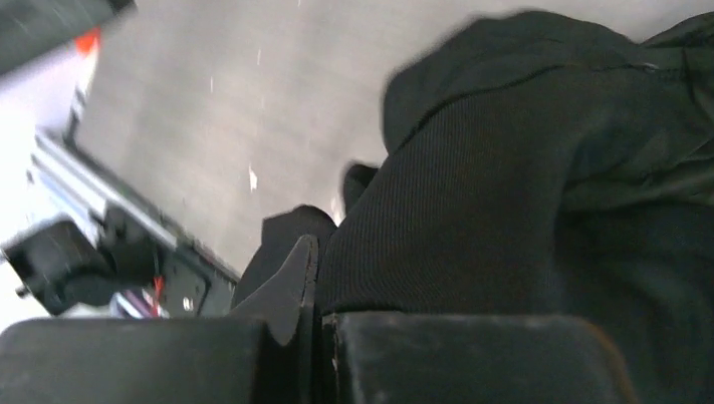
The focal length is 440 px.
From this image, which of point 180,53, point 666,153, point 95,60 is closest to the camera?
point 666,153

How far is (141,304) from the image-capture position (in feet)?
1.704

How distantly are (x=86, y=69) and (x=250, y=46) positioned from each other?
30.2 cm

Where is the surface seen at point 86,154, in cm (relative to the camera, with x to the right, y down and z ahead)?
(-38.7, -6.7, 59.2)

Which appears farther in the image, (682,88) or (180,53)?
(180,53)

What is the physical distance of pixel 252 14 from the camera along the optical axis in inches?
17.63

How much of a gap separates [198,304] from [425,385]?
497 millimetres

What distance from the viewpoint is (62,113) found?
65.3 centimetres

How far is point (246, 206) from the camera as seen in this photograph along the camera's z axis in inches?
18.16

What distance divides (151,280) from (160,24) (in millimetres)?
311

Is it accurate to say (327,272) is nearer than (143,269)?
Yes

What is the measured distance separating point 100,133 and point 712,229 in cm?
65.4

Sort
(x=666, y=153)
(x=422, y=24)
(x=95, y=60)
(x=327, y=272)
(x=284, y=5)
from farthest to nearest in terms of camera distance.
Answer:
(x=95, y=60)
(x=284, y=5)
(x=422, y=24)
(x=666, y=153)
(x=327, y=272)

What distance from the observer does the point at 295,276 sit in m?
0.104

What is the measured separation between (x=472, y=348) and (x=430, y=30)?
370 millimetres

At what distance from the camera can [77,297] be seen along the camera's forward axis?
0.401 metres

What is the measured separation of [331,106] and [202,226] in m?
0.212

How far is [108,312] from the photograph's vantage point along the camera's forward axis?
54.5 cm

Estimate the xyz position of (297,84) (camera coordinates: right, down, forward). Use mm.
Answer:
(-59, -117, 426)

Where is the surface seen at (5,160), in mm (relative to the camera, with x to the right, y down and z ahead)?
(-531, -62, 614)

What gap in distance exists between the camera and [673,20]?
0.960 feet

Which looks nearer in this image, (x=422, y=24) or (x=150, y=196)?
(x=422, y=24)

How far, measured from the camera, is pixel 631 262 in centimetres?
28.0
